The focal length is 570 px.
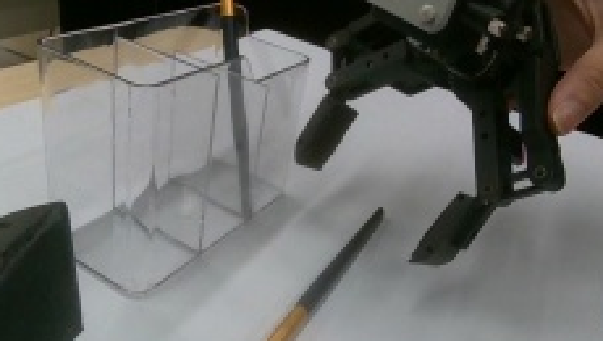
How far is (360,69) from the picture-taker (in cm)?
28.8

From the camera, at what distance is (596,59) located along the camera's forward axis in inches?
9.38

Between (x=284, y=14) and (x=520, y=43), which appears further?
(x=284, y=14)

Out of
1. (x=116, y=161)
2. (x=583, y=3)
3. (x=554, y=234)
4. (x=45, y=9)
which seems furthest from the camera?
(x=45, y=9)

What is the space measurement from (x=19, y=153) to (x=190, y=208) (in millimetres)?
144

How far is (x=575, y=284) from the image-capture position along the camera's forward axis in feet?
1.020

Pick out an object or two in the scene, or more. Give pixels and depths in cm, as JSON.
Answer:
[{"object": "brush", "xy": [321, 292], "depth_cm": 26.4}]

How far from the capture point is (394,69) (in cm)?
27.7

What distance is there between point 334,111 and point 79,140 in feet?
0.434

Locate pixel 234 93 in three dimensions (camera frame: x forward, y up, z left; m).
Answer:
(0.248, 0.033, 0.029)

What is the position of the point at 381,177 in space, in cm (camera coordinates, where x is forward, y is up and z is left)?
(38.1, -0.5, -5.3)

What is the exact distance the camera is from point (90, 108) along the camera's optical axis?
0.215m

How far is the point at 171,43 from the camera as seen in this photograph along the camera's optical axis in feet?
0.943

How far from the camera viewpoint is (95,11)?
4.756 ft

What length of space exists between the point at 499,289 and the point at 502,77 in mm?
115

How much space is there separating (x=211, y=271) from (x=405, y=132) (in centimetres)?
22.9

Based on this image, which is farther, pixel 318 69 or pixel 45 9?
pixel 45 9

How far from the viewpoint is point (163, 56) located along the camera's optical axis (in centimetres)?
27.0
